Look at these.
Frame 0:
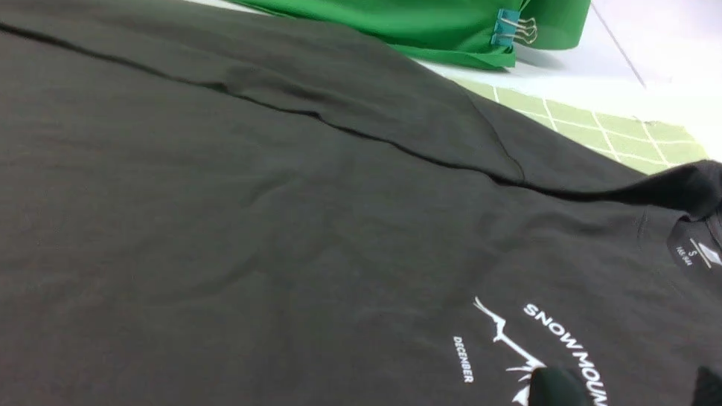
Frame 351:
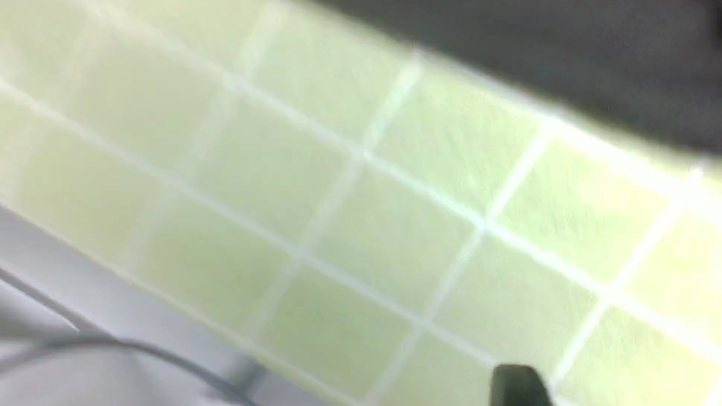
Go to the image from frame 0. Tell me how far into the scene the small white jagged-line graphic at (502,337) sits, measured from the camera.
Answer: 0.343 metres
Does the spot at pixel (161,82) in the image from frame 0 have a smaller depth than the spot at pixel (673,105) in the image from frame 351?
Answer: no
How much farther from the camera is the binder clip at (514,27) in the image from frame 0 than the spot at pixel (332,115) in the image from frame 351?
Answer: 0.429 metres
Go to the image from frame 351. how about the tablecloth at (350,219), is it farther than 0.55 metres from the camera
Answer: no
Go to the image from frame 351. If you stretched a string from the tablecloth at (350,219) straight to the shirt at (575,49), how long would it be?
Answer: 0.094 metres
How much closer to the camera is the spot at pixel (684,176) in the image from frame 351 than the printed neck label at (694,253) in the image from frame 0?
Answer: 0.236 metres
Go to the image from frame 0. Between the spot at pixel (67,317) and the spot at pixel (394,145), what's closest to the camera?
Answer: the spot at pixel (67,317)
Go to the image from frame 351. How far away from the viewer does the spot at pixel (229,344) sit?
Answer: 0.247 metres
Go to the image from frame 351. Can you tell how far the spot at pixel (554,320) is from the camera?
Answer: 0.232 metres
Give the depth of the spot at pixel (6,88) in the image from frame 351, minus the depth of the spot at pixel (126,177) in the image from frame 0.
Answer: -0.140 metres
